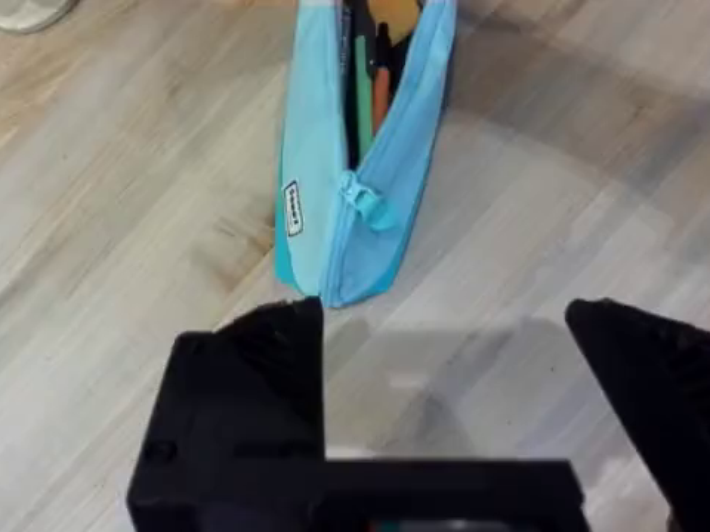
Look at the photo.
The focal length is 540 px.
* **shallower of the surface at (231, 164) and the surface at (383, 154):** The surface at (383, 154).
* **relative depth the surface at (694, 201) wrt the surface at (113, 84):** -72 millimeters.
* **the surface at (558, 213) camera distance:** 353 millimeters.
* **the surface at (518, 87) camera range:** 373 millimeters.
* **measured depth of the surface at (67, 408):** 369 millimeters.
